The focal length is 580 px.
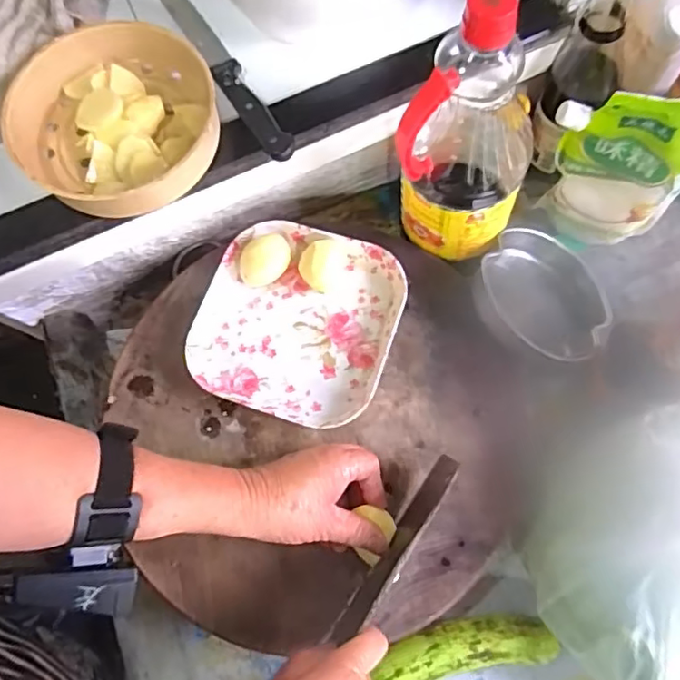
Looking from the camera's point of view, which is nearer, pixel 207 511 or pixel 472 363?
pixel 207 511

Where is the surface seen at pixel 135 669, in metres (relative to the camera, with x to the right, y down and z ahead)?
(-0.177, 0.286, 0.521)

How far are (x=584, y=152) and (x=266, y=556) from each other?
458 millimetres

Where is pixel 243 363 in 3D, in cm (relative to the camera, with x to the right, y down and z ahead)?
(-8.8, 2.1, 54.1)

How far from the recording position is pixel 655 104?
449 mm

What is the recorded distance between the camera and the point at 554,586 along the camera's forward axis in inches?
17.85

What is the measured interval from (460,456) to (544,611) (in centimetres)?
13.4

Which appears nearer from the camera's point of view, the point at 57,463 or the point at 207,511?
the point at 57,463

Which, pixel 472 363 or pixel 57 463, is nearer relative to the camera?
pixel 57 463

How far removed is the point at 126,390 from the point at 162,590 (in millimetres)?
176

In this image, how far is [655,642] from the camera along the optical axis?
1.309ft

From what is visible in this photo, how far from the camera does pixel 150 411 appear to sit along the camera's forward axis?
53.7 cm

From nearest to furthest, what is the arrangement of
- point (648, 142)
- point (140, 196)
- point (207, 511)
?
point (207, 511)
point (140, 196)
point (648, 142)

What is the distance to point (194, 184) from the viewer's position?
1.553 ft

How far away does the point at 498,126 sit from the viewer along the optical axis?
1.679 feet

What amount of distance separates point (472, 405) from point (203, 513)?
0.250m

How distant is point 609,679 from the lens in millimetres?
431

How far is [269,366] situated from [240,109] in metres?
0.222

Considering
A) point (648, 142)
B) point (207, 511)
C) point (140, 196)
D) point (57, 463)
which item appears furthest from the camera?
point (648, 142)

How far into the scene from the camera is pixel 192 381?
536mm

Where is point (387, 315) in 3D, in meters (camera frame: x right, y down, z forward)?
(0.044, -0.023, 0.539)

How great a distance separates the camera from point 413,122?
42.0cm

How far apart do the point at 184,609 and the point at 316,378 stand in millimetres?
215
